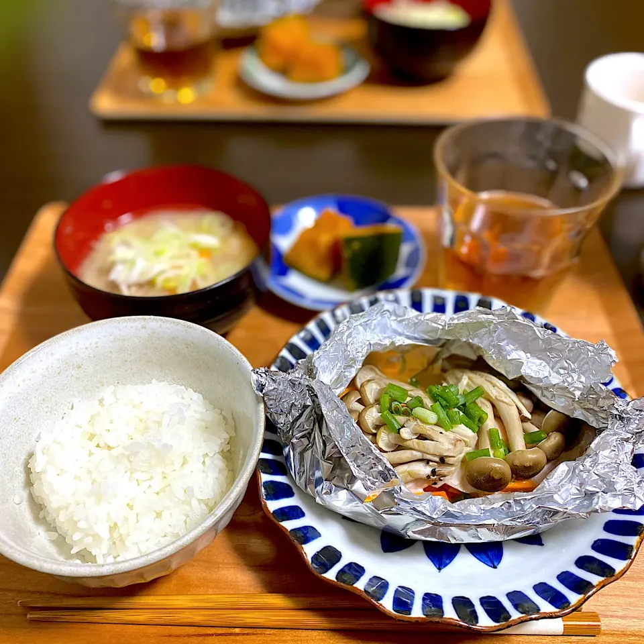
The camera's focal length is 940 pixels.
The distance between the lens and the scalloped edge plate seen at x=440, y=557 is 35.8 cm.
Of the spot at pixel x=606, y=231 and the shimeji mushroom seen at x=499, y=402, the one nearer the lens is the shimeji mushroom seen at x=499, y=402.
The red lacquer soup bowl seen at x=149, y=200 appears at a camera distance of 48.4 cm.
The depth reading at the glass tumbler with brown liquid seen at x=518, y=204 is 48.2 cm.
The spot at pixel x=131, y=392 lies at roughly 38.7 cm from the camera.
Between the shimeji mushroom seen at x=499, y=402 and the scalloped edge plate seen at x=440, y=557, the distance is 6.7 cm.
